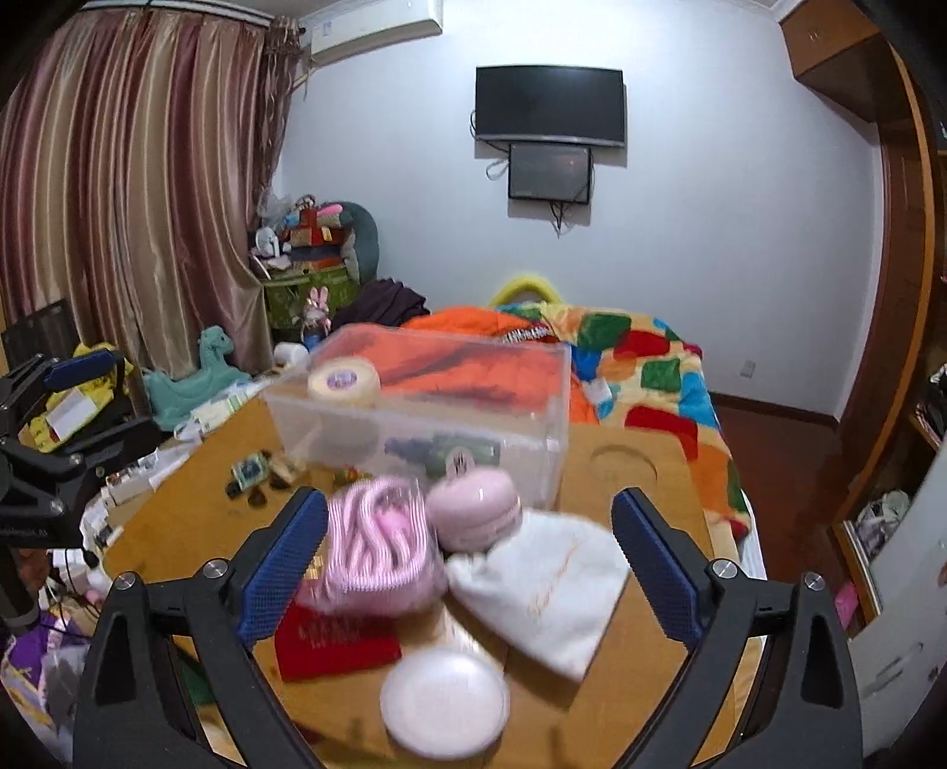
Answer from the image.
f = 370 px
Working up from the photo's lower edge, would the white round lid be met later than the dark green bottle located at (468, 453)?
no
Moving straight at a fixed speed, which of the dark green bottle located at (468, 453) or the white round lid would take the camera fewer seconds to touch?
the white round lid
